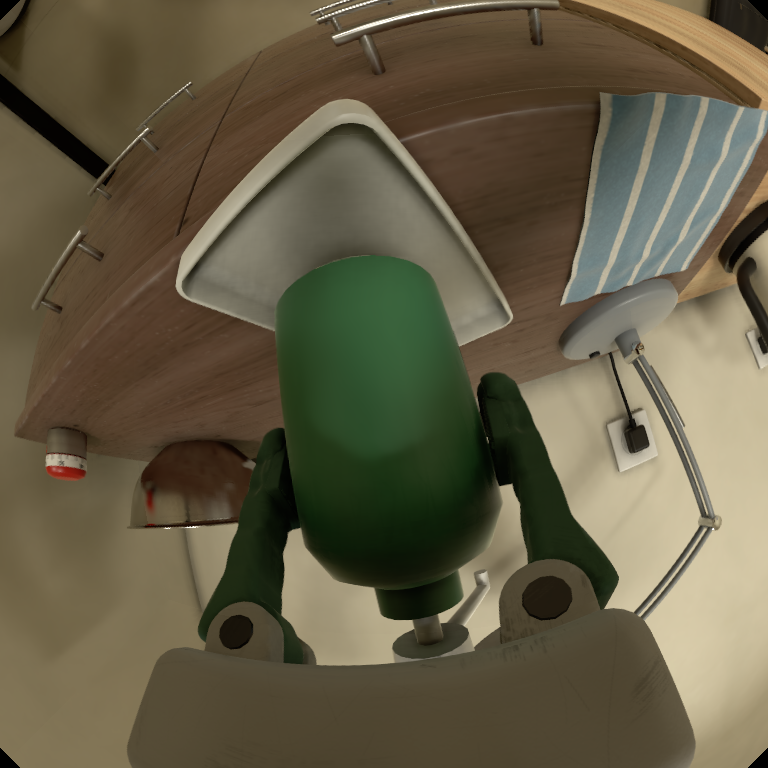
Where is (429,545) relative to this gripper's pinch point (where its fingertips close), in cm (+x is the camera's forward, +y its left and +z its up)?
(-5.8, -1.0, -2.2)

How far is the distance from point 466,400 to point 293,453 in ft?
0.191

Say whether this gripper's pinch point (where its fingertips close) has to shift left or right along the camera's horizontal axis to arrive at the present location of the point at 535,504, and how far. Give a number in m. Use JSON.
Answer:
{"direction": "right", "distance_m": 0.034}

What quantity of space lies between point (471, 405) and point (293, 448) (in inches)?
2.35

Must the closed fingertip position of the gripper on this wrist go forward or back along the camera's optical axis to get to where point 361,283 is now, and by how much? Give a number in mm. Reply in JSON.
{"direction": "back", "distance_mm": 33}

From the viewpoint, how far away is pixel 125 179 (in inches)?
12.81

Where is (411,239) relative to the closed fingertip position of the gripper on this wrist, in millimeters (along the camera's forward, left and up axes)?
(15, -12, 93)

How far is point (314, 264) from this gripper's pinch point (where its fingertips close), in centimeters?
9.1

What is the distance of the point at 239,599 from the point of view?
61mm

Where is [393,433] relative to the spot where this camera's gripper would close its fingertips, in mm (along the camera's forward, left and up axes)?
(-50, -1, 7)

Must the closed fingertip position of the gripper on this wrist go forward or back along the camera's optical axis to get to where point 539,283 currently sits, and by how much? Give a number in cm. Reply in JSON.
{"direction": "forward", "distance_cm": 7.9}

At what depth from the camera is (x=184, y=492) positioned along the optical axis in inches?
12.58

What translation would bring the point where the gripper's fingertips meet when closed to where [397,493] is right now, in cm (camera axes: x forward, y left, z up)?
(-5.5, -0.2, -0.8)

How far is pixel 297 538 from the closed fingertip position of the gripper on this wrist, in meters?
0.524

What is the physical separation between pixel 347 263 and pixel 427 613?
0.397 feet

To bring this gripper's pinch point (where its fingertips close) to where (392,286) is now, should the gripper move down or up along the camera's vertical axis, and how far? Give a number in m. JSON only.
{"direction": "up", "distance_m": 0.053}

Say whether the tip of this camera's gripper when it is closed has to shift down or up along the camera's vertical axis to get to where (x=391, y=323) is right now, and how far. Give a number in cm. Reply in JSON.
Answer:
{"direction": "up", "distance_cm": 3.9}

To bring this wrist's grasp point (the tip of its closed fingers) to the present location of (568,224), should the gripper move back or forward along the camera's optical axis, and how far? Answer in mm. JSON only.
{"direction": "forward", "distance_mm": 19}

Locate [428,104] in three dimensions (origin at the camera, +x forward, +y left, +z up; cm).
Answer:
(11.8, -2.3, 14.4)

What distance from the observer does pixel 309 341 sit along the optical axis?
0.099 meters
